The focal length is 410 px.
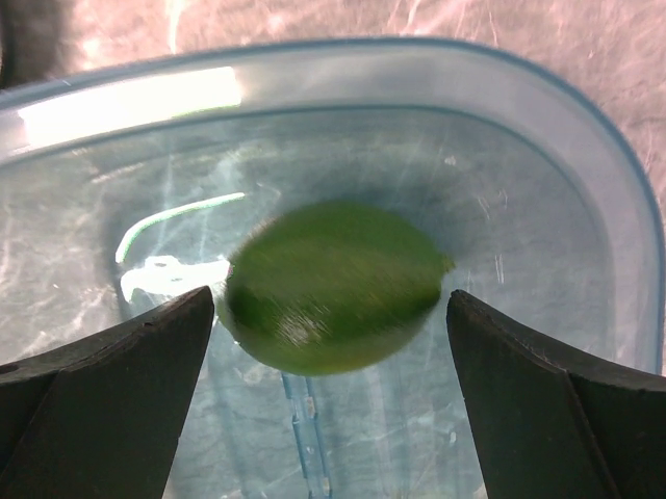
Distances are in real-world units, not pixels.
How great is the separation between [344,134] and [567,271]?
4.96 inches

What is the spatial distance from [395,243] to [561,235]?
91 millimetres

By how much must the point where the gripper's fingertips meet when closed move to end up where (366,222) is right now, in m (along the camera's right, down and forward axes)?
(0.015, -0.028, 0.011)

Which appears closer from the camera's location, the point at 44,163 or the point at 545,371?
the point at 545,371

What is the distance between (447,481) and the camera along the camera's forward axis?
0.237m

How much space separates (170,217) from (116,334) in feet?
0.349

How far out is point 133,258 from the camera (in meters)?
0.202

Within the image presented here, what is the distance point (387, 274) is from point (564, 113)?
0.109 m

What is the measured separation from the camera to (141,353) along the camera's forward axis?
0.324ft

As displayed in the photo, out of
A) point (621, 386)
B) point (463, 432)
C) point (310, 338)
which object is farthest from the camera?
point (463, 432)

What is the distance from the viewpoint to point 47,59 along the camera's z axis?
0.176 m

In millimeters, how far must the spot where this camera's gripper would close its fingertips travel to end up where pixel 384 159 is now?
72

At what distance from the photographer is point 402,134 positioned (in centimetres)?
18.1

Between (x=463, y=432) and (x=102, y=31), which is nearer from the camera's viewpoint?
(x=102, y=31)

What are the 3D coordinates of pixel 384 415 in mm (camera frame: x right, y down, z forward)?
(24, 93, 225)

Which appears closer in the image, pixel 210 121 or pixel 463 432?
pixel 210 121

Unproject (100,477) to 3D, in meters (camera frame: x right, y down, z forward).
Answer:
(-0.050, 0.048, 0.083)

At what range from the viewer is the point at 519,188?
186 millimetres

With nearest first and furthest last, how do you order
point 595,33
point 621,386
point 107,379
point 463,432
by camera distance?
point 621,386 → point 107,379 → point 595,33 → point 463,432

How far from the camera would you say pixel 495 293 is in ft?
0.662

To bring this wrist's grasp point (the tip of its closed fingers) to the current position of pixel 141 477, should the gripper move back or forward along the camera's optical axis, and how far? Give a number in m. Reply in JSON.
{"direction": "back", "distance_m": 0.050}

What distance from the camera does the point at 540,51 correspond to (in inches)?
6.66

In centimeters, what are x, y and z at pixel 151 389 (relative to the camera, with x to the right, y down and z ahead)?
(-4.8, 3.6, 10.4)

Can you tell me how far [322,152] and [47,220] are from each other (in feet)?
0.456

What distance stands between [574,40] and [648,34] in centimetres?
3.0

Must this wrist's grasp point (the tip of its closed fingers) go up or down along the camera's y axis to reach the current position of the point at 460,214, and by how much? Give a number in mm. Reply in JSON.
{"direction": "up", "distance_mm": 34}

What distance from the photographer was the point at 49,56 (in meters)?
0.175
